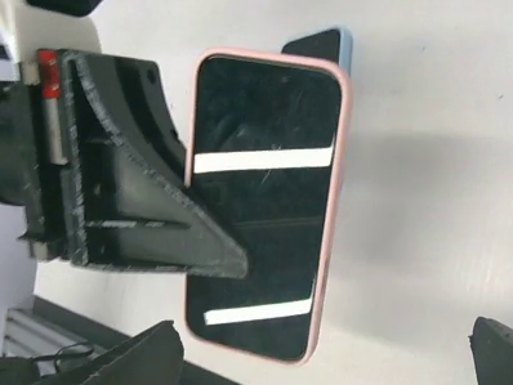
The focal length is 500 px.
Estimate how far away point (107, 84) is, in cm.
22.4
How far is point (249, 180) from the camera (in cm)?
23.9
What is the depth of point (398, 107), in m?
0.385
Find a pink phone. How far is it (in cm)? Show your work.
Pixel: (266, 200)
Opposite edges: (250, 353), (275, 57)
Size in the image = √((275 − 250)² + (353 − 57)²) = 297 px
Physical size ≈ 14.4 cm
Depth = focal length × physical size ÷ size in the image = 500 × 14.4 ÷ 297 = 24.2 cm
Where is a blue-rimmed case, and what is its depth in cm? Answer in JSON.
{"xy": [320, 41], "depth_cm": 42.2}
